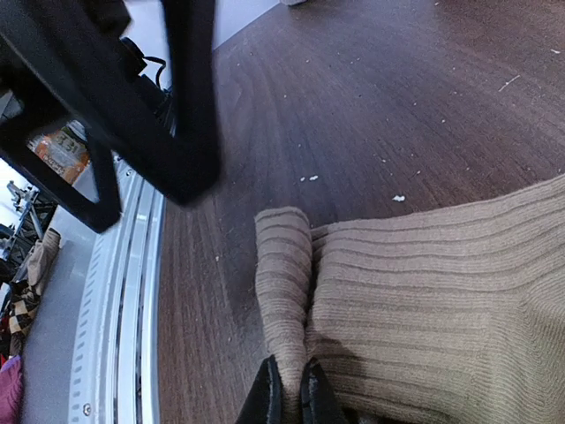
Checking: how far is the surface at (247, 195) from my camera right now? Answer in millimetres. Along the camera's viewing axis, the surface at (247, 195) is 177 millimetres out.
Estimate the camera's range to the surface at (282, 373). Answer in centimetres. In camera coordinates, the surface at (282, 373) has a depth of 7.8 centimetres.
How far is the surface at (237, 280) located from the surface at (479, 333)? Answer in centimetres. A straight line from the surface at (237, 280) to the surface at (479, 333) would be 11.0 centimetres long.
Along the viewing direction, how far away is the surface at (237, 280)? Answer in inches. The range from the camera to the surface at (237, 280) is 5.7 inches.
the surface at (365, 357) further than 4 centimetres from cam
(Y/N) Y.
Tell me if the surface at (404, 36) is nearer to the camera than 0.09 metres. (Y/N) N.
